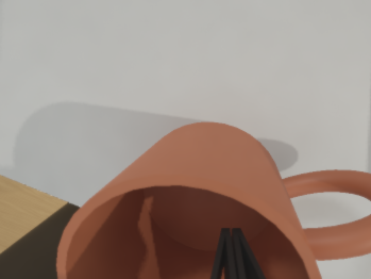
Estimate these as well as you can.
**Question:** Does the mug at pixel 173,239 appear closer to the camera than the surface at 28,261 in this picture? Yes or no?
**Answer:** Yes

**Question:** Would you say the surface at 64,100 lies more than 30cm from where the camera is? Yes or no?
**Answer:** No

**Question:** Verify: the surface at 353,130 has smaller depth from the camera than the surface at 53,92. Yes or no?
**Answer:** Yes

